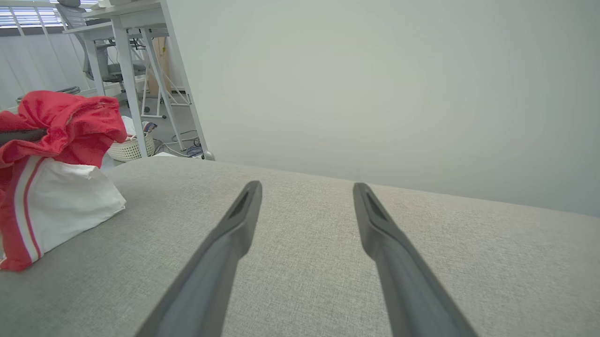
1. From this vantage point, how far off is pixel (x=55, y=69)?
Pixel (x=55, y=69) has a depth from the camera of 2161 mm.
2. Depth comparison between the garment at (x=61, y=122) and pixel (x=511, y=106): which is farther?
Between pixel (x=511, y=106) and the garment at (x=61, y=122), the one that lies farther from the camera is pixel (x=511, y=106).
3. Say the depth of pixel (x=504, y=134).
The z-distance from the camera to pixel (x=504, y=134) is 472 mm.
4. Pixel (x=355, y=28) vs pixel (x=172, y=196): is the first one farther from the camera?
Yes.
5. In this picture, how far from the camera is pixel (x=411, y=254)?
From the lens, pixel (x=411, y=254) is about 70 mm away.
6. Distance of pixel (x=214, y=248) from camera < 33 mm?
No.
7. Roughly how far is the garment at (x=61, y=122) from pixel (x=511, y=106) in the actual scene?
Pixel (x=511, y=106) lies at a distance from the garment at (x=61, y=122) of about 742 mm.
